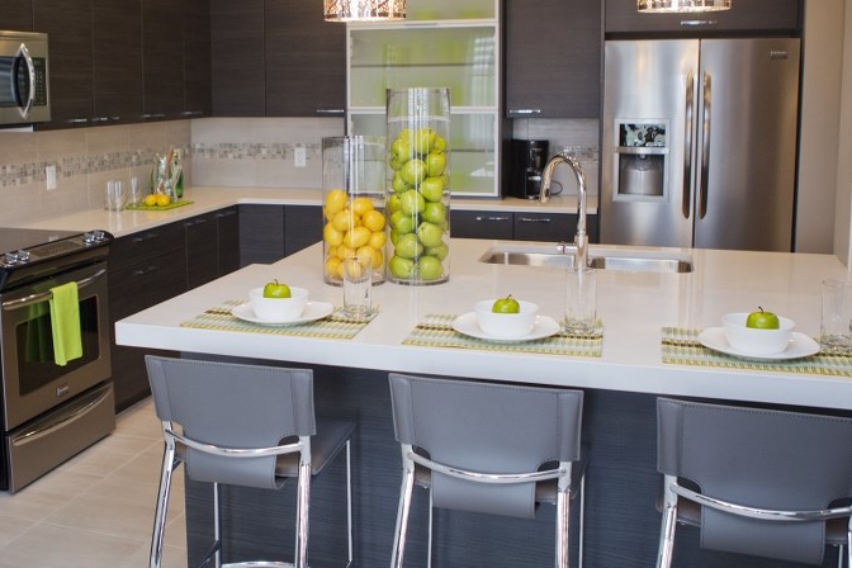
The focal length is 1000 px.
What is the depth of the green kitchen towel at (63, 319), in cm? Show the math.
Endpoints: (61, 285), (66, 365)
Actual size ~ 32.3 cm
Apparent size = sqrt((66 - 61)**2 + (365 - 285)**2) = 80 px
Depth = focal length * actual size / apparent size = 1000 * 32.3 / 80 = 403.7 cm
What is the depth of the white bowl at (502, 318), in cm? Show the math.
Endpoints: (475, 315), (537, 315)
Actual size ~ 15.1 cm
Apparent size = 537 - 475 = 62 px
Depth = focal length * actual size / apparent size = 1000 * 15.1 / 62 = 243.5 cm
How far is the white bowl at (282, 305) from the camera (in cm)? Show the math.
Endpoints: (249, 303), (307, 303)
Actual size ~ 15.5 cm
Apparent size = 307 - 249 = 58 px
Depth = focal length * actual size / apparent size = 1000 * 15.5 / 58 = 267.2 cm
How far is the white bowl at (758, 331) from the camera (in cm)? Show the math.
Endpoints: (722, 326), (794, 326)
Actual size ~ 16.4 cm
Apparent size = 794 - 722 = 72 px
Depth = focal length * actual size / apparent size = 1000 * 16.4 / 72 = 227.8 cm
